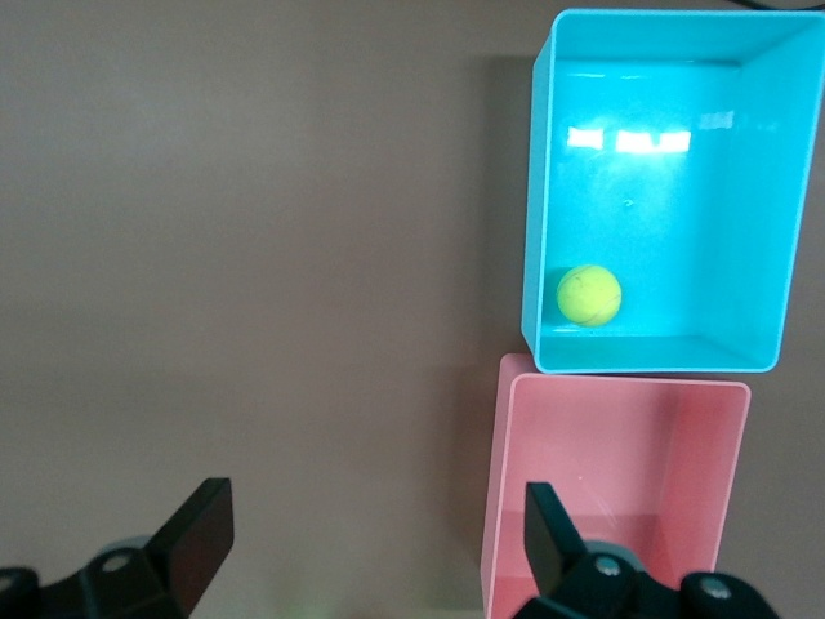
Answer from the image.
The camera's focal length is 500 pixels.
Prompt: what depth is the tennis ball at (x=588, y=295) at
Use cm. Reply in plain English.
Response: Roughly 50.8 cm from the viewpoint.

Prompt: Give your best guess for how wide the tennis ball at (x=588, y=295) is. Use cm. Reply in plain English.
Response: 6.3 cm or so.

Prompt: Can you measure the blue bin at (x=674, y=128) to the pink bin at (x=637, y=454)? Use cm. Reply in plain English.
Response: ~38.0 cm

